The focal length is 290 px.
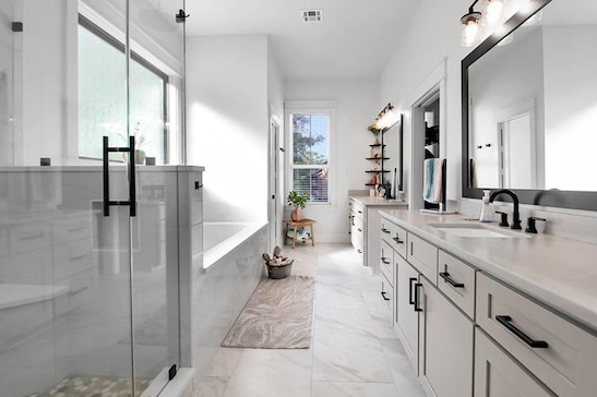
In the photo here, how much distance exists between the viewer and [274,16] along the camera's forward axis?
3.22 meters

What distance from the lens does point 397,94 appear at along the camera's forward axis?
3.82 meters

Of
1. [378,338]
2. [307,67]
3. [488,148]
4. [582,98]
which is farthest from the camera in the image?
[307,67]

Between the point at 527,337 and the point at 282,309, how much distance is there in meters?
2.14

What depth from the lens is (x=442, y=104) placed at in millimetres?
2410

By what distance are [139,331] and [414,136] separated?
10.2ft

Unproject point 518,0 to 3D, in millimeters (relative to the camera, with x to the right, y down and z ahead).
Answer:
(1110, -997, 1395)

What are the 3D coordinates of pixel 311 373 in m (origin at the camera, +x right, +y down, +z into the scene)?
(0.08, 1.02, 1.74)

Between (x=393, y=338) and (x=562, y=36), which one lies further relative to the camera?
(x=393, y=338)

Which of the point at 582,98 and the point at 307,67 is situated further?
the point at 307,67

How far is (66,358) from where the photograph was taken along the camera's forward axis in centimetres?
138

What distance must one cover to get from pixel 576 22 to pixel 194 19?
11.3 ft

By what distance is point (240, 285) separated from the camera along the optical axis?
101 inches

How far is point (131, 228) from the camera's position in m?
1.46

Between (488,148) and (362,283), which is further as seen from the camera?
(362,283)

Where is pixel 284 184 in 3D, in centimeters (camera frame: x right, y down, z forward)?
(-25, -26, 536)

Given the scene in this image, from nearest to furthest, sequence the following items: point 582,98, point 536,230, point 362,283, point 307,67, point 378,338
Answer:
point 582,98 < point 536,230 < point 378,338 < point 362,283 < point 307,67

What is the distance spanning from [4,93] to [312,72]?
14.2ft

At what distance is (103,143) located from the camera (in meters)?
1.34

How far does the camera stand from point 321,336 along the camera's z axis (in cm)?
214

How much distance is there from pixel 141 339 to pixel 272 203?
9.48ft

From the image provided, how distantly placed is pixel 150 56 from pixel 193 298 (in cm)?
146

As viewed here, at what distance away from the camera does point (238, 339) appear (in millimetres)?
2126
